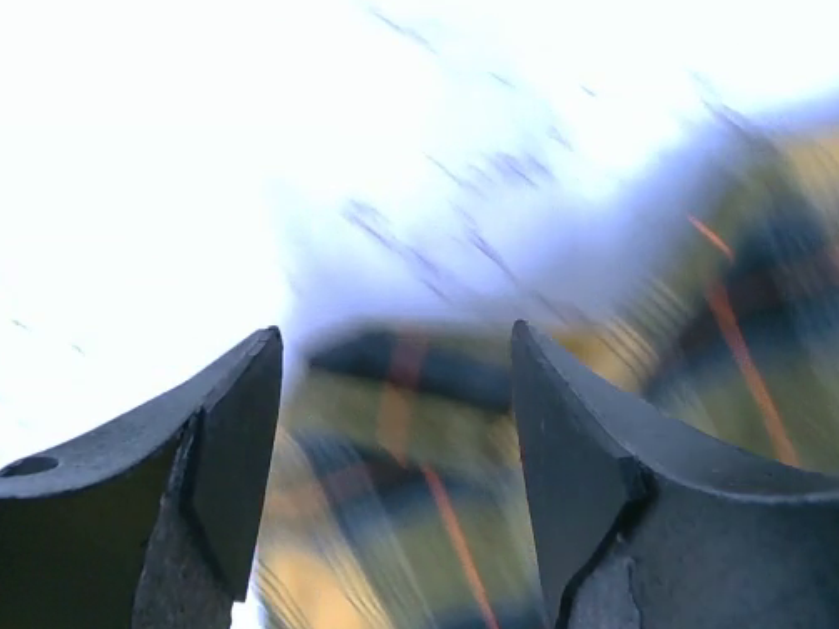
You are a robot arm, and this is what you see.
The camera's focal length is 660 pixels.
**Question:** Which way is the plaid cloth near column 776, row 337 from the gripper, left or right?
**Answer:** right

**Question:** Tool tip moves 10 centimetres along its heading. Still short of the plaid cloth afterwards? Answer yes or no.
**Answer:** no

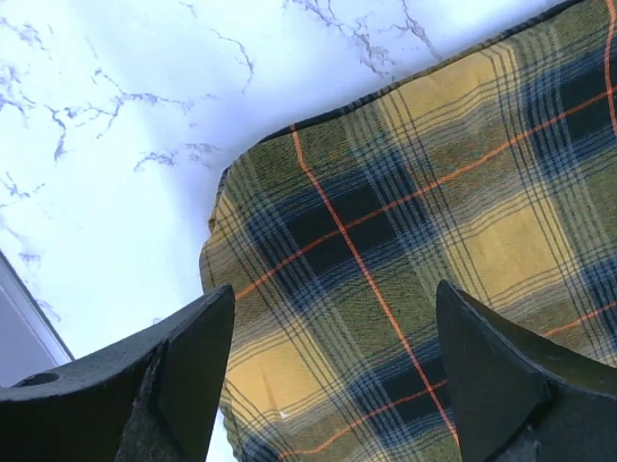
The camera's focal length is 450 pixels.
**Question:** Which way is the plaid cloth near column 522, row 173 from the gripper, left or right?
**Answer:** right

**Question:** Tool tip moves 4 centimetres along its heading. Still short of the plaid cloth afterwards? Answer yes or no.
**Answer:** yes

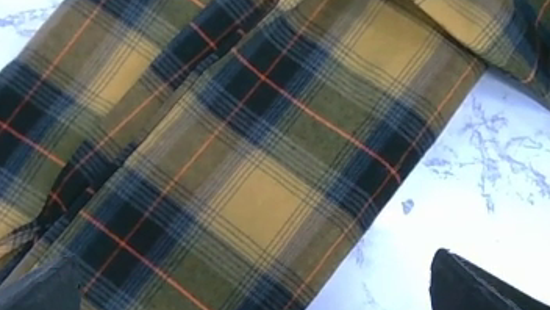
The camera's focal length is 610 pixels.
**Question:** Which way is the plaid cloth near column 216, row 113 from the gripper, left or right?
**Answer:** left

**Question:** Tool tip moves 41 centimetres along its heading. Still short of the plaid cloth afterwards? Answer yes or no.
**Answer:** no

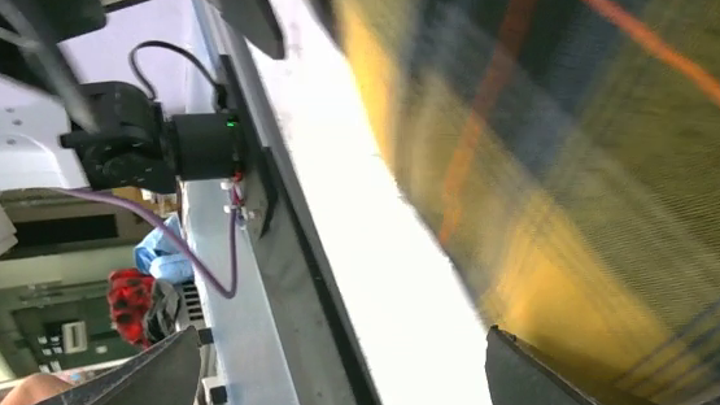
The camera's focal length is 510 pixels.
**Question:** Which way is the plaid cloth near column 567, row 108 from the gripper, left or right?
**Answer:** right

